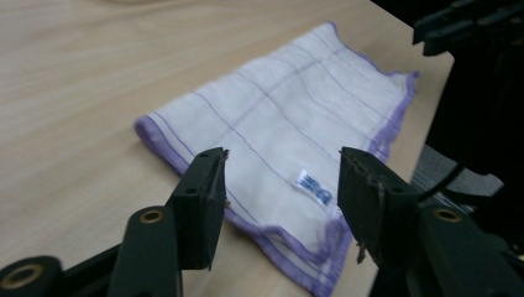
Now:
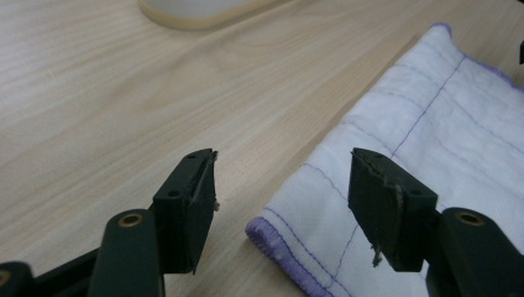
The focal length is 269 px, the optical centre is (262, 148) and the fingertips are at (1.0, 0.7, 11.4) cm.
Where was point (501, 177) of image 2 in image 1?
[353, 122]
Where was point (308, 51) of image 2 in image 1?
[218, 29]
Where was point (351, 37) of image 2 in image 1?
[258, 25]
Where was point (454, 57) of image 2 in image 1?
[335, 45]
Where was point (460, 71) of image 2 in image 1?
[337, 54]
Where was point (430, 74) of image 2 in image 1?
[311, 52]
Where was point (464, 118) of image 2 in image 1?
[332, 83]
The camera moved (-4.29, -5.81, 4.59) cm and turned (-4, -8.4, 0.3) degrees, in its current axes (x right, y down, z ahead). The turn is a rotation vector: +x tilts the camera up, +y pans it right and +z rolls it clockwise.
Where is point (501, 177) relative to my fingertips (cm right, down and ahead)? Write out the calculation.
Same point in image 1: (353, 122)
Lens distortion: small
With the camera's turn undone = (353, 122) rotated by (4, 8.4, -0.3) degrees = (401, 100)
Shift in x = 401 - 501 = -100 px
Pixels from centre = 401 - 262 = 139 px
Depth = (focal length × move right - pixels from centre × move ahead) / shift = (269 × (-4.29) - 139 × 4.59) / (-100) = (-1154.01 - 638.01) / (-100) = -1792.02 / (-100) = 17.9 cm
Right of the camera ≈ 16.1 cm
Down from the camera ≈ 1.9 cm
From the fingertips = (right, down, depth) - fingertips = (16.1, 1.9, 17.9) - (1.0, 0.7, 11.4) = (15.1, 1.2, 6.5) cm
Would closing now pinch that exact spot? no
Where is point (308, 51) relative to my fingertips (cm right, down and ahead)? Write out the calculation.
Same point in image 1: (218, 29)
Lens distortion: small
With the camera's turn undone = (218, 29) rotated by (4, 8.4, -0.3) degrees = (256, 8)
Shift in x = 256 - 308 = -52 px
Pixels from centre = 256 - 262 = -6 px
Depth = (focal length × move right - pixels from centre × move ahead) / shift = (269 × (-4.29) - (-6) × 4.59) / (-52) = (-1154.01 - (-27.54)) / (-52) = -1126.47 / (-52) = 21.7 cm
Right of the camera = (x - centre x) × depth / focal length = (308 - 262) × 21.7 / 269 = 3.7 cm
Down from the camera = (y - centre y) × depth / focal length = (51 - 148) × 21.7 / 269 = -7.8 cm
From the fingertips = (right, down, depth) - fingertips = (3.7, -7.8, 21.7) - (1.0, 0.7, 11.4) = (2.7, -8.5, 10.3) cm
Would closing now pinch that exact spot? no
